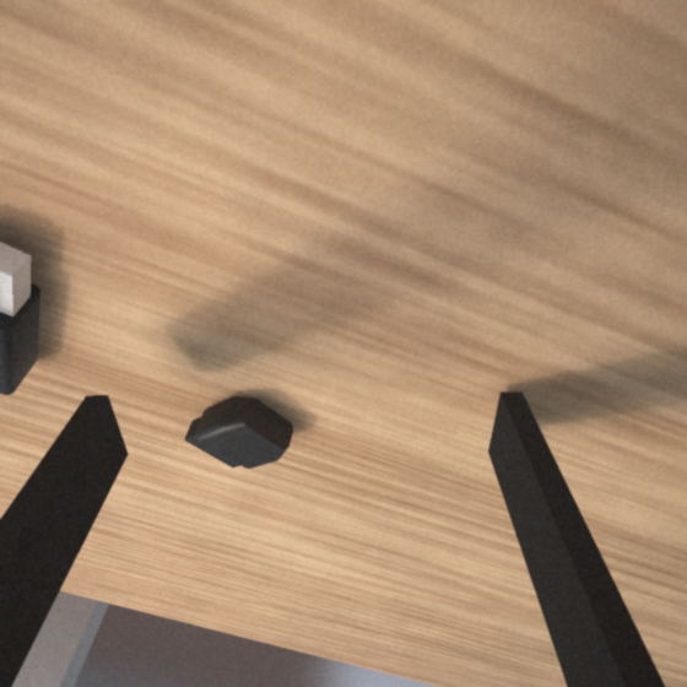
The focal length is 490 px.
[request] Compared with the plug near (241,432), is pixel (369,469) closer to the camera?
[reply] no
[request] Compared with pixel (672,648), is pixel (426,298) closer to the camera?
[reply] yes
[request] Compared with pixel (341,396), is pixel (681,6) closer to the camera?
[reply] yes
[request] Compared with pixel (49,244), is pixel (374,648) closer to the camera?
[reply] no
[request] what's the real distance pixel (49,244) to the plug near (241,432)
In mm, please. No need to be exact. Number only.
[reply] 62
